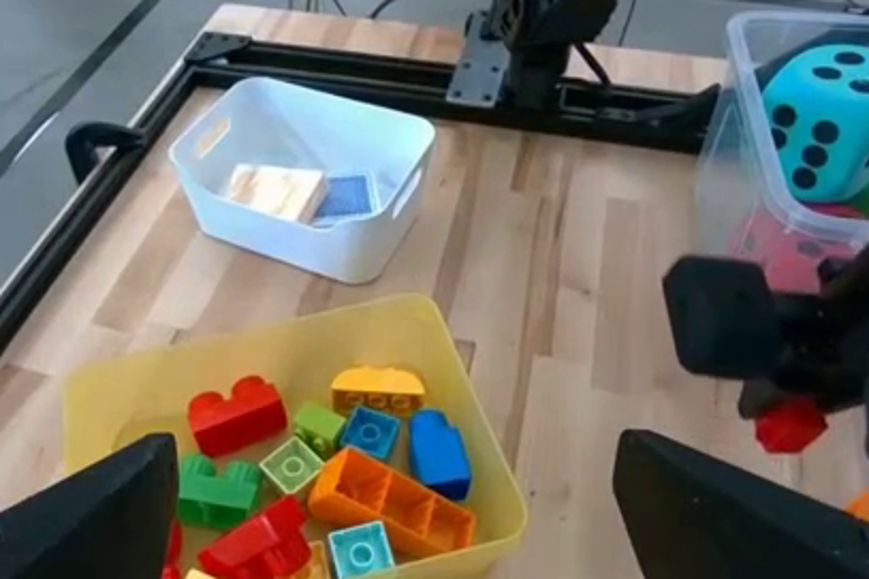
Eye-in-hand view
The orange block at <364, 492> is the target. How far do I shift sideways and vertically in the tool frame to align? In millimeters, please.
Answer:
Right by 4 millimeters; down by 176 millimeters.
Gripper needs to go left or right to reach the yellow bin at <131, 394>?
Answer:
Left.
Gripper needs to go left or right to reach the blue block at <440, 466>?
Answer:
Right.
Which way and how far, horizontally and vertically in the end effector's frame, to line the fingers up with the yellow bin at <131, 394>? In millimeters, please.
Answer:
Left by 157 millimeters; down by 147 millimeters.
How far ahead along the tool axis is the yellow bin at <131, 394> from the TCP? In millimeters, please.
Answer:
344 millimeters.
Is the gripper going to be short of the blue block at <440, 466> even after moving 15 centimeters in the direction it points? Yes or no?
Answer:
Yes.
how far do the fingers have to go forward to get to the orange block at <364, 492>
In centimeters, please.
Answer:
26.5 centimeters.
